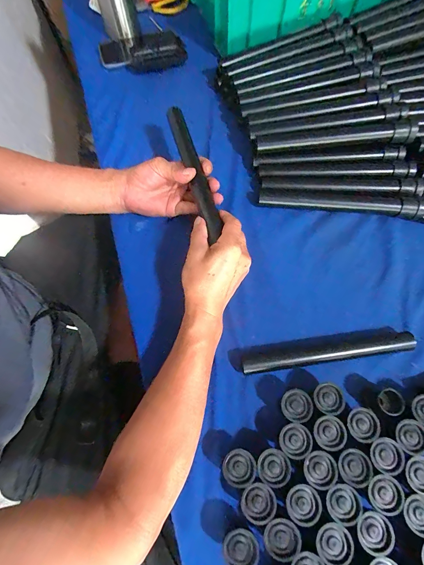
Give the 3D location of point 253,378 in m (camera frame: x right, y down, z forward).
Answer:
(0.054, 0.124, 0.357)

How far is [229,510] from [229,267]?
10.53 inches

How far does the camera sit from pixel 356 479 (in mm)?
284

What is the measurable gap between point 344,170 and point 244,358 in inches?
13.41

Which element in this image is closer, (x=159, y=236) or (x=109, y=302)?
(x=159, y=236)

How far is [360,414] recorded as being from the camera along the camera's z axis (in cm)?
31.2

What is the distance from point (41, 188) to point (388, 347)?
0.50m

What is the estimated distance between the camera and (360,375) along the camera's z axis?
0.36 meters

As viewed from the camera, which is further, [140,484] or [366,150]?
[366,150]

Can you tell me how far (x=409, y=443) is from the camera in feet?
0.97

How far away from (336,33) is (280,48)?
10.2 cm

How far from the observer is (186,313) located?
13.05 inches

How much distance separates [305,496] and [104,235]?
507 millimetres

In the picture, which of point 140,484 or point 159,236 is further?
point 159,236

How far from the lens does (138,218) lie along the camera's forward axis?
0.45 meters

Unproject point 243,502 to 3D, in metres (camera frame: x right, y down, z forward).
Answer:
(0.033, 0.228, 0.281)

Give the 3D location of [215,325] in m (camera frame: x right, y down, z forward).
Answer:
(0.004, 0.052, 0.338)

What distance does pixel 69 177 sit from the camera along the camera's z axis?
415 mm

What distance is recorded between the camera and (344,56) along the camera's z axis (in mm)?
524

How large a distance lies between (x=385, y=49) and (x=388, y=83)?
0.239 ft

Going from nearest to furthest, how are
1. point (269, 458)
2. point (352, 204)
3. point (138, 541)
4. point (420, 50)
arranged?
point (138, 541) < point (269, 458) < point (352, 204) < point (420, 50)

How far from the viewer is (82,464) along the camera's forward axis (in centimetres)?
39.8

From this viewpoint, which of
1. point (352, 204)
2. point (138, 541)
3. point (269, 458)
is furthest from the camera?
point (352, 204)
